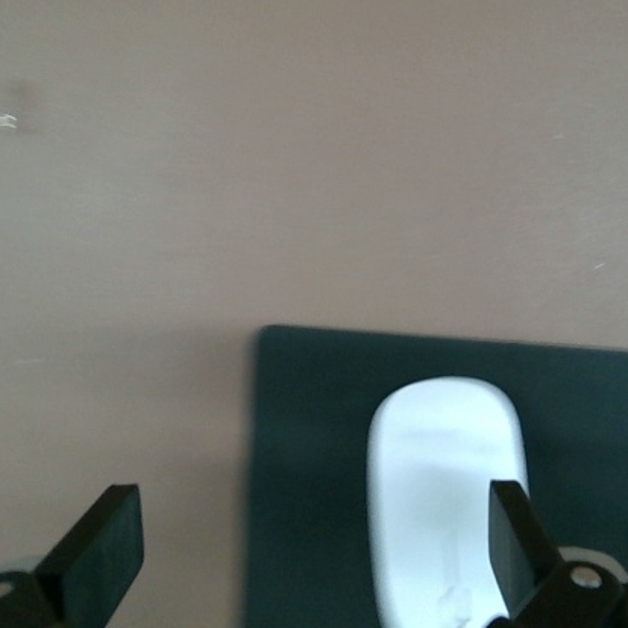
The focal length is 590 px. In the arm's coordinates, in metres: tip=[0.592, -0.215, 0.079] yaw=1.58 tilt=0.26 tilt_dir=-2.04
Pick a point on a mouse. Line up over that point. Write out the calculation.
Mouse: at (446, 434)
Spot straight below the gripper: (376, 425)
Error right in the image ≈ 0.029 m
Error up in the image ≈ -0.002 m
Image right, in the arm's axes = (cos(yaw), sin(yaw)) = (cos(1.58), sin(1.58)) = (-0.009, 1.000)
Image up, in the arm's axes = (-sin(yaw), cos(yaw)) = (-1.000, -0.009)
Move = error right × image right + error up × image up = 0.029 × (-0.009, 1.000) + (-0.002) × (-1.000, -0.009) = (0.002, 0.029) m
Target = tip + move = (0.592, -0.215) + (0.002, 0.029) = (0.594, -0.186) m
Distance to move = √(0.002² + 0.029²) = 0.029 m
Lined up already (within 0.02 m)? 0.029 ≥ 0.02, so no
